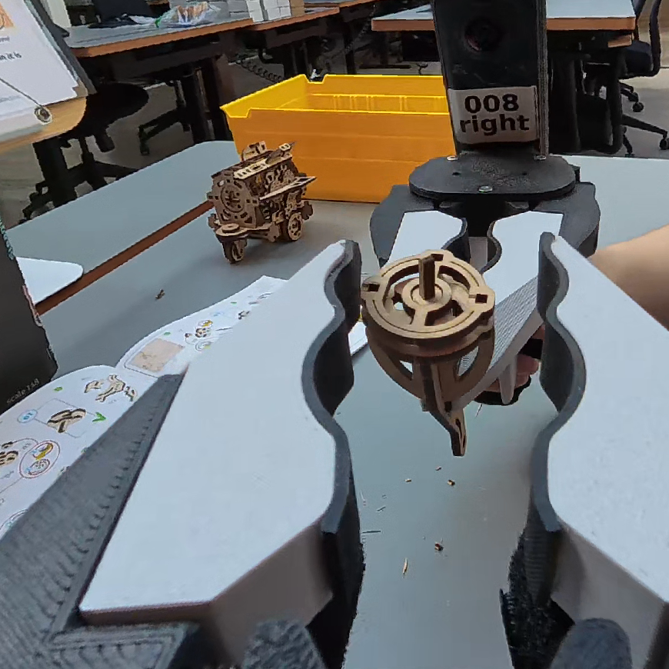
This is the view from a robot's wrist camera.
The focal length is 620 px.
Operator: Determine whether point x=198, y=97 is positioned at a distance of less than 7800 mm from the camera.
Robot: yep
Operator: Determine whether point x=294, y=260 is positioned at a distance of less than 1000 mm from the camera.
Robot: yep
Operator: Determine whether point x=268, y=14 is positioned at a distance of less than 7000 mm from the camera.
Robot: yep
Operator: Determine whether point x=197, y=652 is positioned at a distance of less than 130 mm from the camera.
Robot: yep
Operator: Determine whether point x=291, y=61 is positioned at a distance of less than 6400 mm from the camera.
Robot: yep
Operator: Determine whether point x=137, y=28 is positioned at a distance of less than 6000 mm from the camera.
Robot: yep
